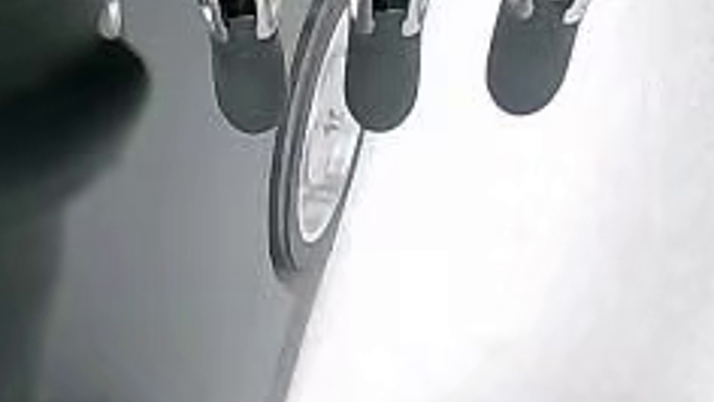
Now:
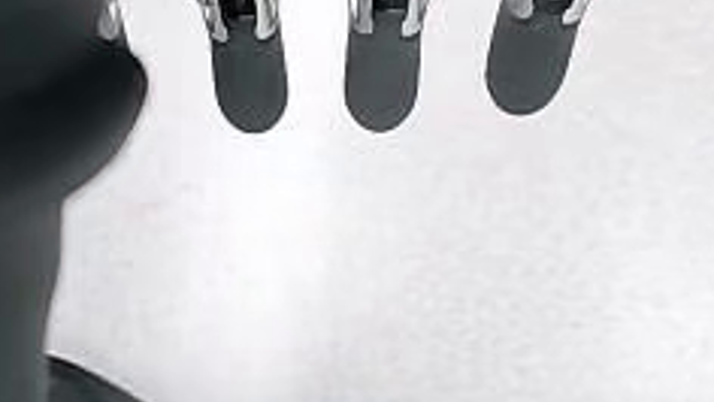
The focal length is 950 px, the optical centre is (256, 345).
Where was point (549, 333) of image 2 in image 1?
out of view
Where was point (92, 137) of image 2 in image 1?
on the gripper
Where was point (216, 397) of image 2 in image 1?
out of view
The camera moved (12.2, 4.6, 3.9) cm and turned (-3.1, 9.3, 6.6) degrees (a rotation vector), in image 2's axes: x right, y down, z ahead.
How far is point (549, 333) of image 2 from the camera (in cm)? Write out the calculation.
In image 1: out of view, so can't triangulate
Depth ≈ 60.8 cm
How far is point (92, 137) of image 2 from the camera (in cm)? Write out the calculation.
In image 1: it moves with the camera, so can't triangulate
Depth ≈ 6.2 cm
